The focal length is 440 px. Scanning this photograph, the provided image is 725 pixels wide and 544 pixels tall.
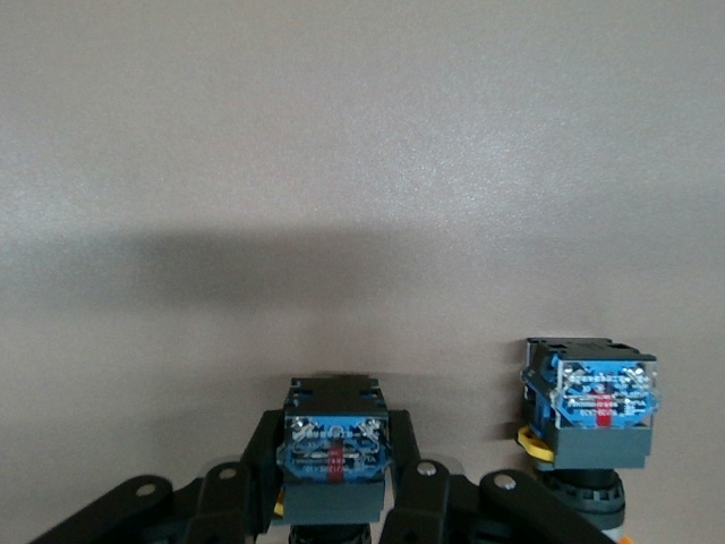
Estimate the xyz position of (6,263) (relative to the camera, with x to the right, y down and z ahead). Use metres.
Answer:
(-0.130, -0.004, 0.157)

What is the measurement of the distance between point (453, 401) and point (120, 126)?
157mm

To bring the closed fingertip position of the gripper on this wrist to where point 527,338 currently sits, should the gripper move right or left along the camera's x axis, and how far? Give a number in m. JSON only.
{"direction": "right", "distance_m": 0.072}

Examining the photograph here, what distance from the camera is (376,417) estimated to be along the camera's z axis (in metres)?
0.136

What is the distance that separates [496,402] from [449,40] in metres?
0.133

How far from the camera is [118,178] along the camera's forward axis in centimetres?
15.4

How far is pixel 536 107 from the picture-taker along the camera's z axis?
0.154 metres

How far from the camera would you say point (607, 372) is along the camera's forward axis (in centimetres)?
14.0

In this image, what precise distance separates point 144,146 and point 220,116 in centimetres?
2.9

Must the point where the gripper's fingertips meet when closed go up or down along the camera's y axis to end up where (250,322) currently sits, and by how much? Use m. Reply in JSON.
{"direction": "up", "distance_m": 0.042}

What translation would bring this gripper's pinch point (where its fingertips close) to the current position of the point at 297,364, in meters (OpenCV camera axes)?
(-0.015, -0.026, 0.000)

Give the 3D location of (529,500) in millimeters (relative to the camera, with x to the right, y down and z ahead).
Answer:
(38, 53, 101)

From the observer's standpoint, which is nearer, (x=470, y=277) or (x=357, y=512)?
(x=357, y=512)

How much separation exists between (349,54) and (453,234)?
2.84 inches

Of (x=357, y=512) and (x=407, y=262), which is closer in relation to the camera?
(x=357, y=512)

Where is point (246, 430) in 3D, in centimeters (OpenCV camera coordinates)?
(-4.5, 6.0, 16.7)

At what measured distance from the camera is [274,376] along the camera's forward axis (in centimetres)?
16.4

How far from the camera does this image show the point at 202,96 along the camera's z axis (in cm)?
15.1

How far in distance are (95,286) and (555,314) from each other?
17.0 centimetres

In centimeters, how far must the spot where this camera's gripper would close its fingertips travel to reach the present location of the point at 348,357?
2.9

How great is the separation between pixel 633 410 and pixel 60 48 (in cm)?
22.6

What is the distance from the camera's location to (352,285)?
161mm

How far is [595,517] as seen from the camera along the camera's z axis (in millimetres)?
144

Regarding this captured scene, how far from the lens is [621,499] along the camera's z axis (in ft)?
0.480
